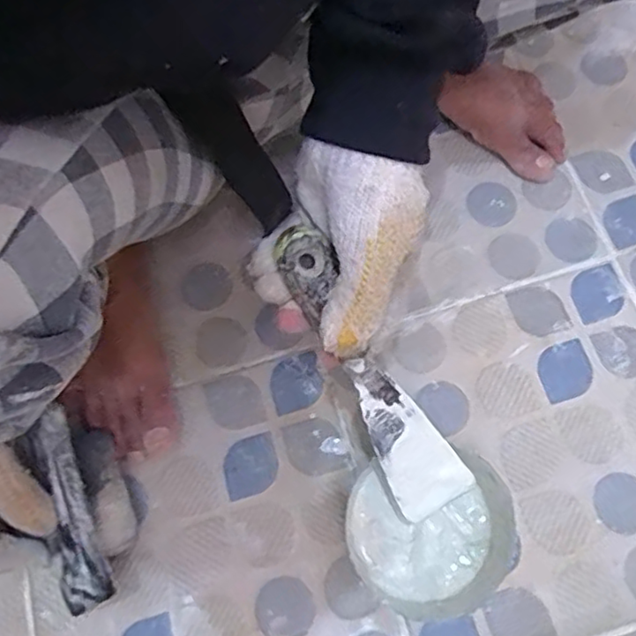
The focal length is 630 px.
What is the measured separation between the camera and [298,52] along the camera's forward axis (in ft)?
1.191

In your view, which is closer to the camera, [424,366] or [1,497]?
[1,497]

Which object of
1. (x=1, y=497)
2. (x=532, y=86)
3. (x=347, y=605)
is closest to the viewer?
(x=1, y=497)

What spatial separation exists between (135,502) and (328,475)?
13.9 centimetres

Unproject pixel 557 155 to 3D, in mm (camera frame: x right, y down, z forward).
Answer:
(205, -139, 533)

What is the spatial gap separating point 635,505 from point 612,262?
189 millimetres

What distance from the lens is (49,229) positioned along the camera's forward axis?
0.208 meters

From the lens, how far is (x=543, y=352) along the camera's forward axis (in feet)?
1.618

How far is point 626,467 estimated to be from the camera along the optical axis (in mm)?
459

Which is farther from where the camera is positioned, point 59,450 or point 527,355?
point 527,355

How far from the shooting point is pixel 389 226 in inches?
11.86

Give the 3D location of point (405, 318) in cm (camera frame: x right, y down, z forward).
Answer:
(7.0, 0.0, 50.7)

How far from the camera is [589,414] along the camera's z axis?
47.6 centimetres

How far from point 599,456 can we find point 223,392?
0.932 feet

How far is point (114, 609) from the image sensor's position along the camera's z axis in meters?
0.457

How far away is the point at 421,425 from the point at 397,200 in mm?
147

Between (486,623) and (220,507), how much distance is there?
20.1 centimetres

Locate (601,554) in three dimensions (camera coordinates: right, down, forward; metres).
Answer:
(0.197, 0.164, 0.445)

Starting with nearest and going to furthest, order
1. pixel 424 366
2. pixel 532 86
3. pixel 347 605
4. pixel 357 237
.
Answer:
1. pixel 357 237
2. pixel 347 605
3. pixel 424 366
4. pixel 532 86

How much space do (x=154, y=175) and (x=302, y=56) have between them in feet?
0.424

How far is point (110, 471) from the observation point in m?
0.450

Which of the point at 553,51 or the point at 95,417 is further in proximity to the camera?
the point at 553,51

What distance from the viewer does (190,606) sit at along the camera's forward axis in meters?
0.453
